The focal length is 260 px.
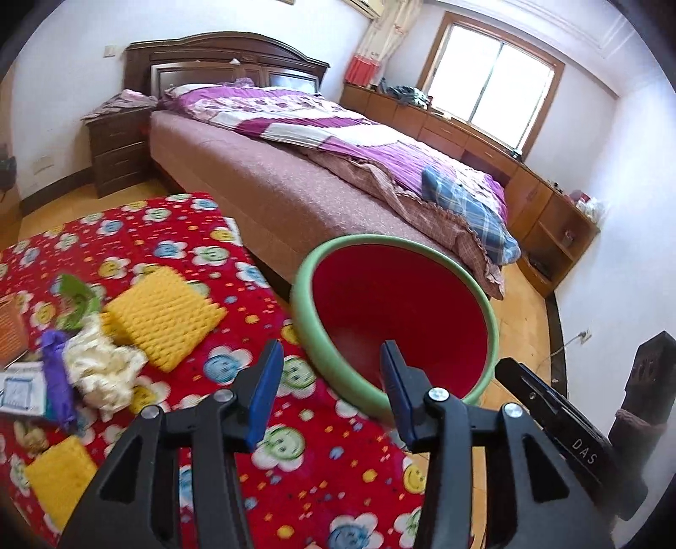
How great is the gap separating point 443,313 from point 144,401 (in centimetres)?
36.9

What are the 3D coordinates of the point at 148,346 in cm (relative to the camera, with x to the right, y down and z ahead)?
(-13.6, 4.9, 14.9)

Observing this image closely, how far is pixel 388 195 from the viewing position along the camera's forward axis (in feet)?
2.26

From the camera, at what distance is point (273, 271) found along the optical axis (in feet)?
2.78

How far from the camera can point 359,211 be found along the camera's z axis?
67.3 centimetres

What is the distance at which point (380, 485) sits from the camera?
14.1 cm

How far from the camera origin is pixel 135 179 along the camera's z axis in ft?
3.97

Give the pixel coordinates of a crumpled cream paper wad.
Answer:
(105,367)

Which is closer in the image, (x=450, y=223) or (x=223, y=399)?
(x=223, y=399)

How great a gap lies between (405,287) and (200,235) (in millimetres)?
292

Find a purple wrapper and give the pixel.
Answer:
(56, 380)

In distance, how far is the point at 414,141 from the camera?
175.3cm

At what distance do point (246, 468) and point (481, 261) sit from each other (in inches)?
24.59

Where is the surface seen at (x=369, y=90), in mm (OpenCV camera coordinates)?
(419, -2313, 2552)

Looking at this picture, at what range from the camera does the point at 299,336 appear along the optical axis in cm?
21.2

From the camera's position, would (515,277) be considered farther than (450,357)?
Yes

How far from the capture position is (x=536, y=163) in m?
2.08

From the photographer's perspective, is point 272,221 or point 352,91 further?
point 352,91

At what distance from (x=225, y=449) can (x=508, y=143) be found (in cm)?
348.4

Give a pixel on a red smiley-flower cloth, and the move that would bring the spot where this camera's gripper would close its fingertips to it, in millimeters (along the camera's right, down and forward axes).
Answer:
(202,253), offset (-145, -63, 128)

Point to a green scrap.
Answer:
(77,300)
